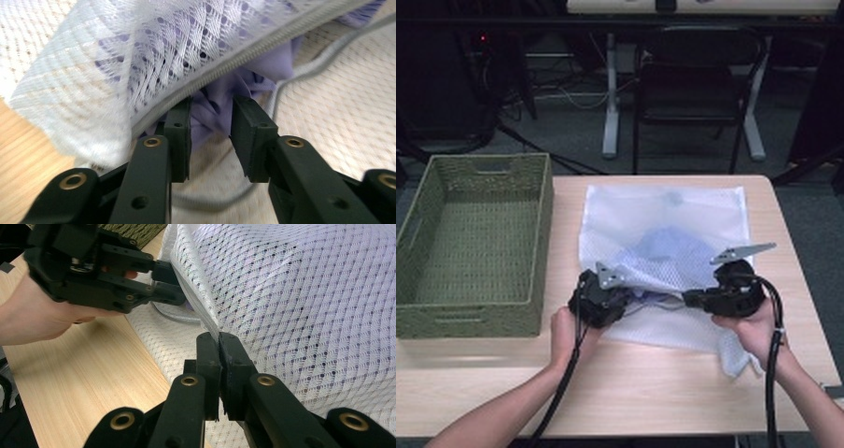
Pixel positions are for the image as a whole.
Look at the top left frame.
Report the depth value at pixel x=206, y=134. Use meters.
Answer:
approx. 0.116 meters
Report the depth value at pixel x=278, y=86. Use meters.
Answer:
approx. 0.148 meters
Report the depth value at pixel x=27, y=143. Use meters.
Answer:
approx. 0.139 meters
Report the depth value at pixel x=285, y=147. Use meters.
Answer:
approx. 0.068 meters
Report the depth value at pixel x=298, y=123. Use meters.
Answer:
approx. 0.140 meters
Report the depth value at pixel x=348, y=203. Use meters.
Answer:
approx. 0.047 meters
